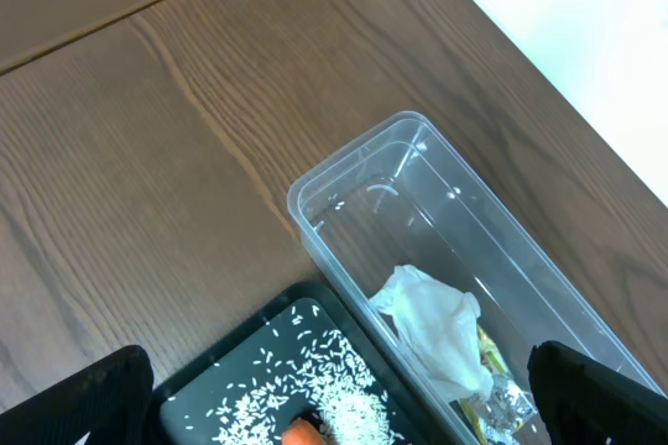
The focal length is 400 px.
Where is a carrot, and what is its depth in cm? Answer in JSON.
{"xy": [302, 427], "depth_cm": 31.3}
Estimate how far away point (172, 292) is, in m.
0.351
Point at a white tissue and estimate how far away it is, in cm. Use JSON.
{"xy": [433, 310], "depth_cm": 35.8}
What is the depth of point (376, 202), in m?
0.403
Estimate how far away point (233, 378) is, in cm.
33.7
